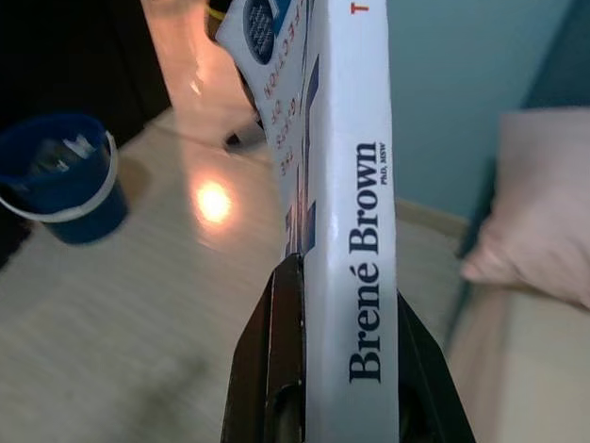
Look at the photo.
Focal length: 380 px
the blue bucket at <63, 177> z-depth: 0.922 metres
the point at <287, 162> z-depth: 0.144 metres
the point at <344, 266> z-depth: 0.064 metres
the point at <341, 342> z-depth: 0.063 metres
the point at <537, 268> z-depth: 0.450 metres
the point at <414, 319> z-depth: 0.080 metres
